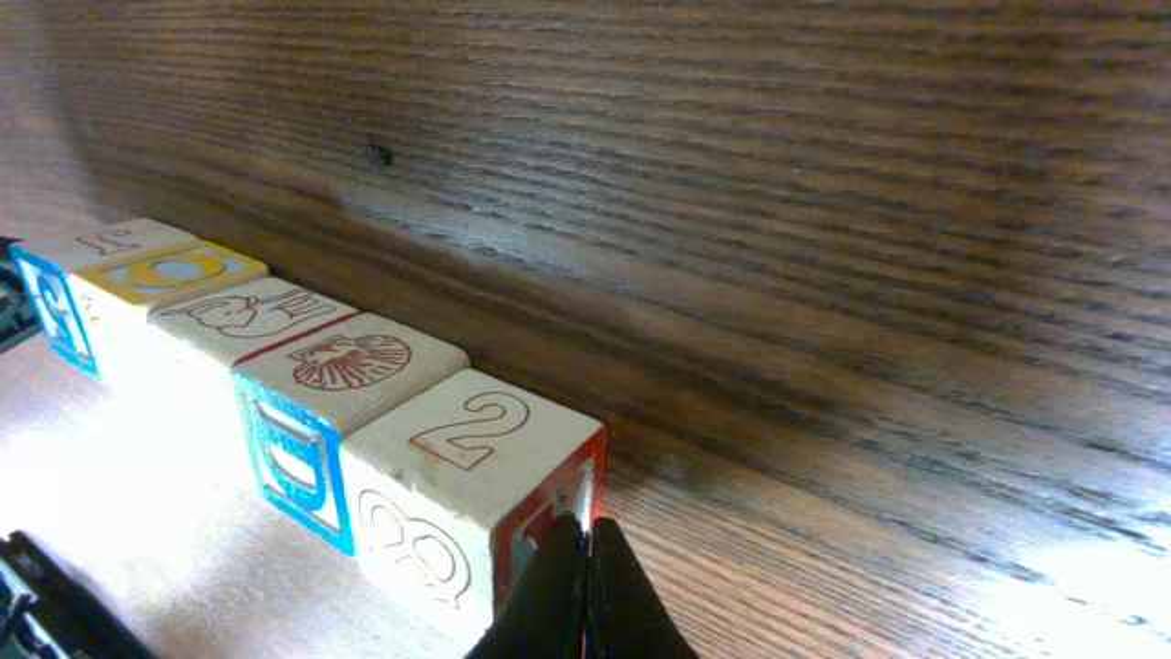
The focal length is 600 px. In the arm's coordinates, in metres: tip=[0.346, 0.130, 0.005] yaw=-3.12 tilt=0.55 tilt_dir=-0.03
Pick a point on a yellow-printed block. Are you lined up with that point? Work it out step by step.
Yellow-printed block: at (143, 282)
Spot straight below the gripper: (621, 496)
Offset right in the image ≈ -0.105 m
Offset up in the image ≈ 0.027 m
Image right, in the arm's axes = (cos(yaw), sin(yaw)) = (cos(-3.12), sin(-3.12)) = (-1.000, -0.022)
Image up, in the arm's axes = (-sin(yaw), cos(yaw)) = (0.022, -1.000)
Move = offset right * image right + offset up * image up = -0.105 * (-1.000, -0.022) + 0.027 * (0.022, -1.000) = (0.106, -0.025) m
Target = tip + move = (0.346, 0.130) + (0.106, -0.025) = (0.452, 0.105) m
Length of the move = sqrt(0.106^2 + (-0.025)^2) = 0.109 m
Lined up (within 0.02 m)? 0.109 >= 0.02, so no
